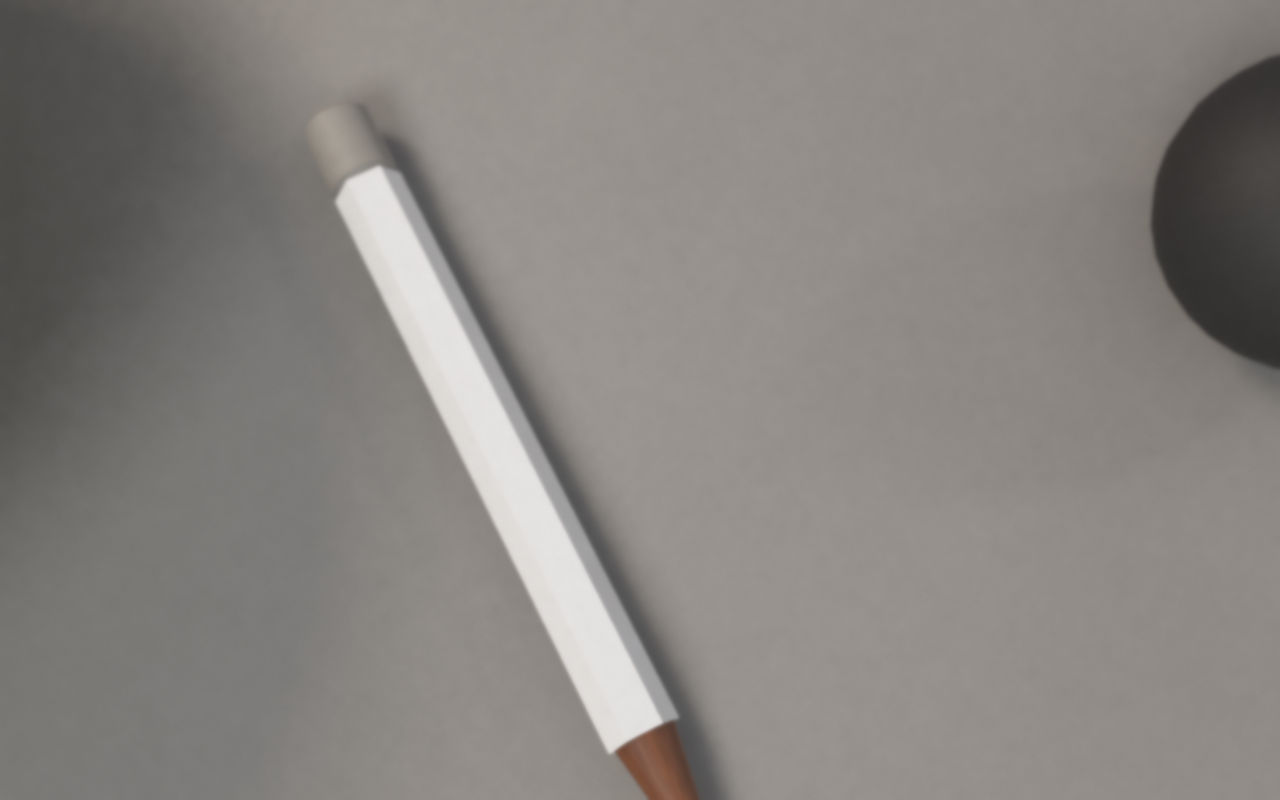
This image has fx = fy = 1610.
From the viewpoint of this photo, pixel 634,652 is 0.207 meters away.
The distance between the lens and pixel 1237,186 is 0.198 meters.
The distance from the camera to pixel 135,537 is 0.219 meters.
